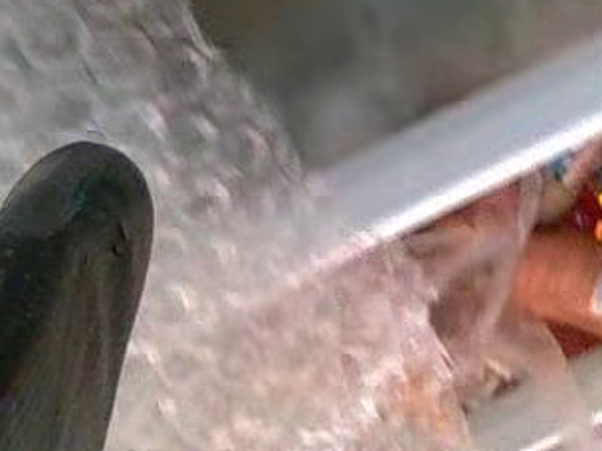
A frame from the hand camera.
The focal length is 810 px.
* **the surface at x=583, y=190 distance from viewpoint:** 443 mm
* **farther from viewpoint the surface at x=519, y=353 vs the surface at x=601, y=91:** the surface at x=519, y=353
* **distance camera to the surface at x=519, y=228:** 385 mm
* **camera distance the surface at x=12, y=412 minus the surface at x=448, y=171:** -214 mm
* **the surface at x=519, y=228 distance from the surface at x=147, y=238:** 313 mm
